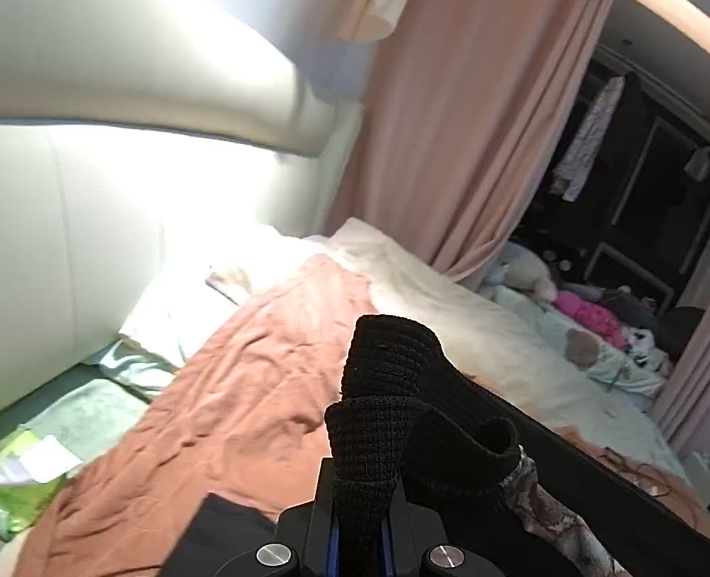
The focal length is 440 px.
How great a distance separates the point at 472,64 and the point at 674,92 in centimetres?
135.7

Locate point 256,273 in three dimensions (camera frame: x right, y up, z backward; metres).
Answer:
(-0.185, 0.030, -0.812)

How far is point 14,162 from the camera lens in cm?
36.5

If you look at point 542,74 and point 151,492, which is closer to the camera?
point 151,492

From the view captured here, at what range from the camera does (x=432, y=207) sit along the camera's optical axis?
165.8cm

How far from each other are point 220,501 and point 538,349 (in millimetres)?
1197

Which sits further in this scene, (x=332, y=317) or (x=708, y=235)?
(x=708, y=235)

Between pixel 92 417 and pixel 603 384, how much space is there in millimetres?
1941

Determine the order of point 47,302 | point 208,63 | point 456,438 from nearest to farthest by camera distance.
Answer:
point 456,438 → point 47,302 → point 208,63

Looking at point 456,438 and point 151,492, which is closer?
point 456,438

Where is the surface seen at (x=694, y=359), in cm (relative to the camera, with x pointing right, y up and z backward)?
(152.7, -25.1, -150.1)

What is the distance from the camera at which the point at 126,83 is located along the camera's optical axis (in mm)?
519

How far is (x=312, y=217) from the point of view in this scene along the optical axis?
161.5 cm

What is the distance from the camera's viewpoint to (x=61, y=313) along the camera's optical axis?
49.3cm

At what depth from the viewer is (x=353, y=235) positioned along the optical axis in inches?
56.93

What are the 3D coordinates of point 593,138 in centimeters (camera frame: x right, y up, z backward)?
(109.2, 73.7, -172.9)

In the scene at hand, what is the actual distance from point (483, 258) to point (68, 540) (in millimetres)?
1552

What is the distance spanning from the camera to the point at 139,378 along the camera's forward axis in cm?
63.5

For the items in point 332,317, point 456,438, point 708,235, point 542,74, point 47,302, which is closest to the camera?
point 456,438

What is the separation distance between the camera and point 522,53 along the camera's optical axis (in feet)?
4.588

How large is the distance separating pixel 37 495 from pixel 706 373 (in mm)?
2276

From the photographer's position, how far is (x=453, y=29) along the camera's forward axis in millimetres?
1449

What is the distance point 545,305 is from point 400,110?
1.074 metres
